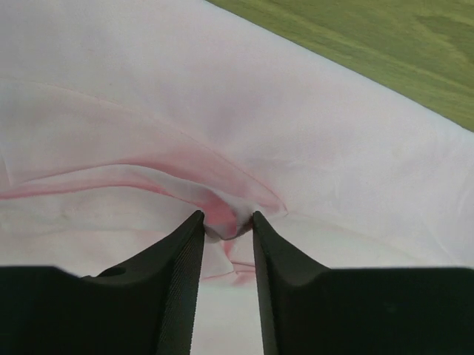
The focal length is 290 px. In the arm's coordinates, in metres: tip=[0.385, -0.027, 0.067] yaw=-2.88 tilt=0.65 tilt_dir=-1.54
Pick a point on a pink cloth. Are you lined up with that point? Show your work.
Pink cloth: pixel (150, 111)
Where the gripper would land if it went straight down: (217, 192)
Gap right in the picture ≈ -0.040 m
Gap up in the picture ≈ 0.053 m
Picture right, in the arm's axes = (cos(yaw), sin(yaw)) = (cos(-2.88), sin(-2.88)) = (-0.966, -0.259)
Picture up, in the arm's axes = (-sin(yaw), cos(yaw)) = (0.259, -0.966)
Move = gap right × picture right + gap up × picture up = -0.040 × (-0.966, -0.259) + 0.053 × (0.259, -0.966) = (0.052, -0.041) m
New position = tip + move = (0.385, -0.027) + (0.052, -0.041) = (0.437, -0.068) m
Length of the move = √(0.052² + (-0.041)²) = 0.066 m
Lined up (within 0.02 m)? 0.066 ≥ 0.02, so no
